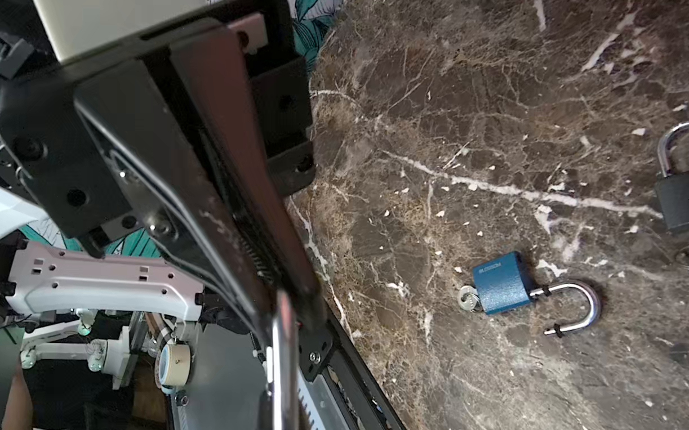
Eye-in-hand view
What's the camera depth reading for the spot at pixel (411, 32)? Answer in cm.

I'd say 48.1 centimeters.

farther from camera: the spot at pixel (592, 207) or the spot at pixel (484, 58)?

The spot at pixel (484, 58), by depth.

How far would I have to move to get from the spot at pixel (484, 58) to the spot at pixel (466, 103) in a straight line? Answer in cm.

I get 4.0 centimeters.

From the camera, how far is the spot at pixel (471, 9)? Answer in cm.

Roughly 41.8 centimeters from the viewpoint.

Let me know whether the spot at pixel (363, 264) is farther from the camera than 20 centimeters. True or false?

true

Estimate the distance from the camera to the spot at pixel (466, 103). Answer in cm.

Maybe 39.3 centimeters.

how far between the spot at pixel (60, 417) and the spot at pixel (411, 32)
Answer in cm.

Around 137.8 centimeters, point to point.

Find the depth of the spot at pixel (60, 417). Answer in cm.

Close to 102.4 centimeters.

